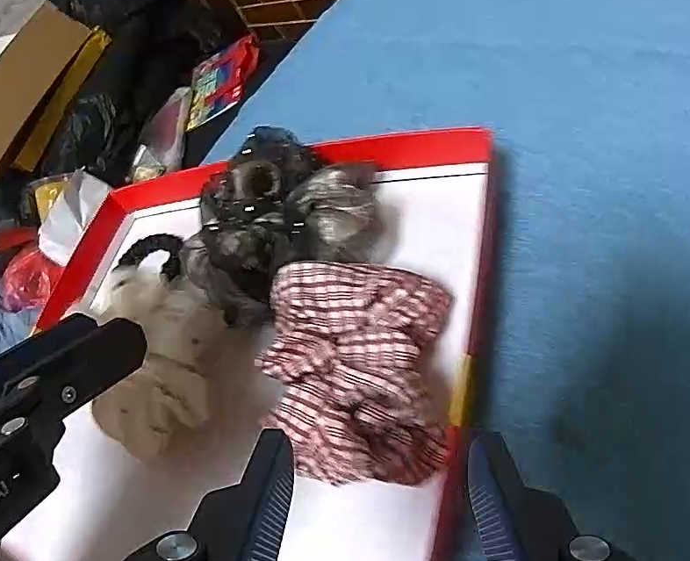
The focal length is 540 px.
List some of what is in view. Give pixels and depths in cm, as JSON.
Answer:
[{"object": "red-and-white checked scrunchie", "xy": [357, 365], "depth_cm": 18.3}]

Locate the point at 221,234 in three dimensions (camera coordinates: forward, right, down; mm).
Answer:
(230, -54, -20)

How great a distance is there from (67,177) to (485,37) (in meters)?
0.727

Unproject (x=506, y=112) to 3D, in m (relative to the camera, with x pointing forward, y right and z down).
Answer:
(0.287, 0.091, -0.096)

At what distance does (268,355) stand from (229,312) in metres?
0.047

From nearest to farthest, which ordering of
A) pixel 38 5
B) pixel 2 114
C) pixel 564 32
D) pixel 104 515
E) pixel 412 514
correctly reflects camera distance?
1. pixel 412 514
2. pixel 104 515
3. pixel 564 32
4. pixel 2 114
5. pixel 38 5

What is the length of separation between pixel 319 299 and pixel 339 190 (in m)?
0.063

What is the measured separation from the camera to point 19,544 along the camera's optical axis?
243mm

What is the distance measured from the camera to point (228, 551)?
0.251 ft

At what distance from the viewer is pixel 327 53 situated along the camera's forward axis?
0.420m

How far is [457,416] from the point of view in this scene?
0.165 meters

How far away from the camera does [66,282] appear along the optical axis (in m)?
0.322

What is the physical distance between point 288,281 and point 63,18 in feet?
3.228

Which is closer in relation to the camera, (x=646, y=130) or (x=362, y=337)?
(x=362, y=337)

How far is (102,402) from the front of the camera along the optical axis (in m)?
0.207

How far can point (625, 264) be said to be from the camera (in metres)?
0.203

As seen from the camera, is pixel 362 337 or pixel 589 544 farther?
pixel 362 337

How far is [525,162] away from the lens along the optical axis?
0.259 metres
